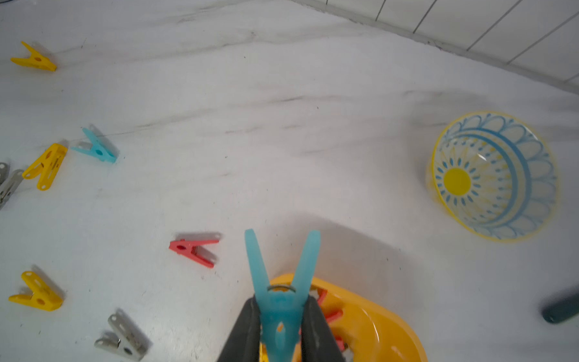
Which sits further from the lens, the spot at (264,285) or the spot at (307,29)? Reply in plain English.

The farther one is the spot at (307,29).

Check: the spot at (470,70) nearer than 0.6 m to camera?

yes

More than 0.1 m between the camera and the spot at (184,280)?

yes

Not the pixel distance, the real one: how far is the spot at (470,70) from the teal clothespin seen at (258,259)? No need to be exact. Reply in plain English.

0.38 m

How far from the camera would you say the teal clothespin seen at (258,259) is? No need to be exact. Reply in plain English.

Roughly 0.10 m from the viewpoint.

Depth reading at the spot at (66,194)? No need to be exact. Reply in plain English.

Roughly 0.26 m.

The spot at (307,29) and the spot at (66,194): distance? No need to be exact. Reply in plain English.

About 0.38 m apart.

